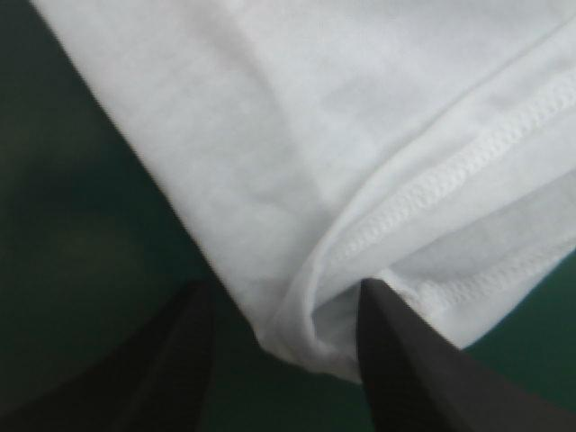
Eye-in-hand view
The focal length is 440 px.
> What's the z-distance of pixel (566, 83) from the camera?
around 10.3 centimeters
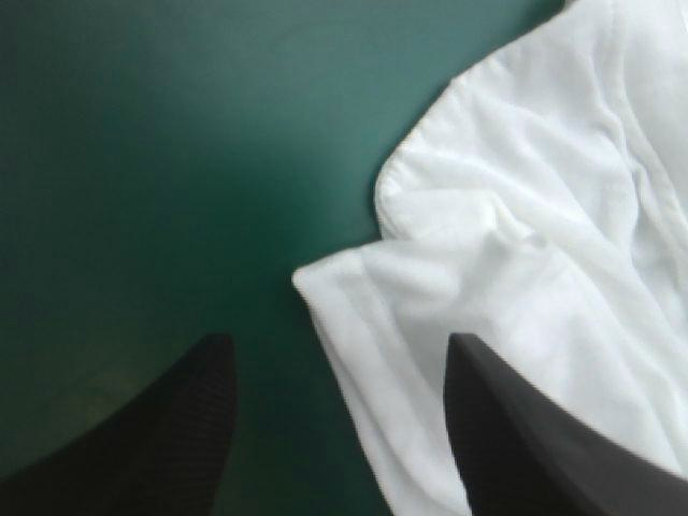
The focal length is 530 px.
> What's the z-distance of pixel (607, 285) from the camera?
around 15.5 centimeters
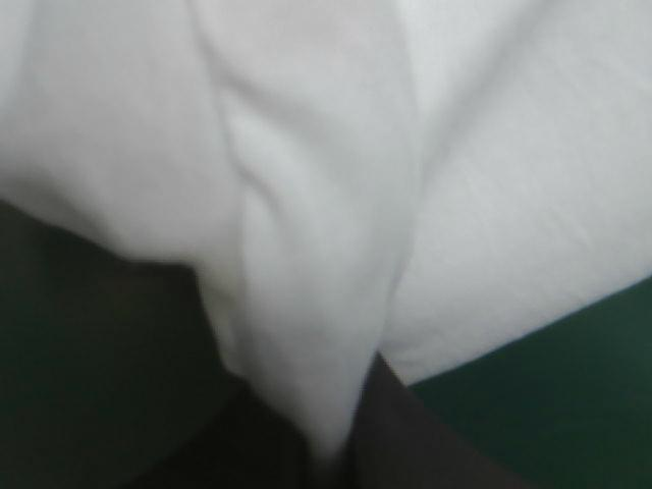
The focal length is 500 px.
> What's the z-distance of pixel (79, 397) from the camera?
around 10.7 centimeters
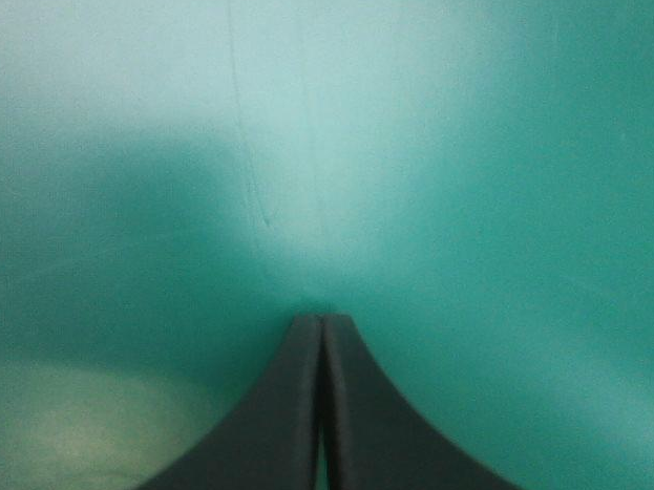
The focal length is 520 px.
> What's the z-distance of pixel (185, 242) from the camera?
around 10.6 centimeters
